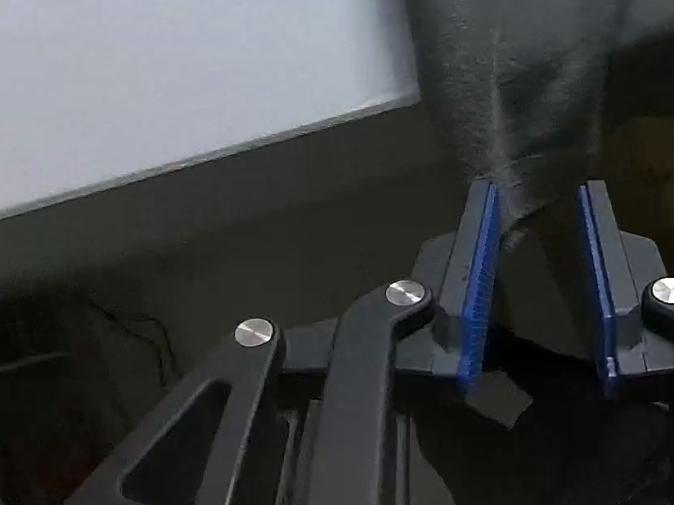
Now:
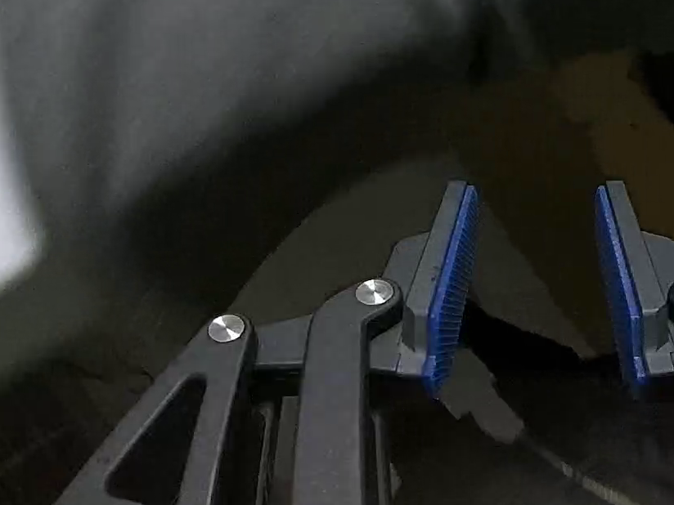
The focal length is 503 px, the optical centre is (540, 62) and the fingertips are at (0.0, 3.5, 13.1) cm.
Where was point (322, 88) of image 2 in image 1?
[649, 31]
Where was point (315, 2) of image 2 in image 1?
out of view
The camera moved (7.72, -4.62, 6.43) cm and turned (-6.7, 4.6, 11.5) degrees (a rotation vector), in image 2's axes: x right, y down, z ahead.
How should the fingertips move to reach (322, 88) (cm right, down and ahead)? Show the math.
In image 1: (649, 31)
Lens distortion: noticeable, but triangulation still works here
Corrected for the turn = (649, 31) rotated by (6.7, -4.6, -11.5) degrees = (595, -45)
Shift in x = 595 − 322 = 273 px
Pixels from centre = 595 − 540 = 55 px
Depth = (focal length × move right − pixels from centre × move ahead) ÷ shift = (503 × 7.72 − 55 × 6.43) ÷ 273 = (3883.16 − 353.65) ÷ 273 = 3529.51 ÷ 273 = 12.9 cm
Right of the camera ≈ -6.0 cm
Down from the camera ≈ 0.7 cm
From the fingertips = (right, down, depth) − fingertips = (-6.0, 0.7, 12.9) − (0.0, 3.5, 13.1) = (-6.0, -2.8, -0.2) cm
Between the fingers? no
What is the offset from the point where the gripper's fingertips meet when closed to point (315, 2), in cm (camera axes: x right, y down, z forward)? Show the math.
In image 1: out of view, so can't triangulate
Depth ≈ 12.3 cm
Right of the camera ≈ -6.0 cm
Down from the camera ≈ -1.6 cm
From the fingertips = (right, down, depth) − fingertips = (-6.0, -1.6, 12.3) − (0.0, 3.5, 13.1) = (-6.0, -5.1, -0.8) cm
Between the fingers? no
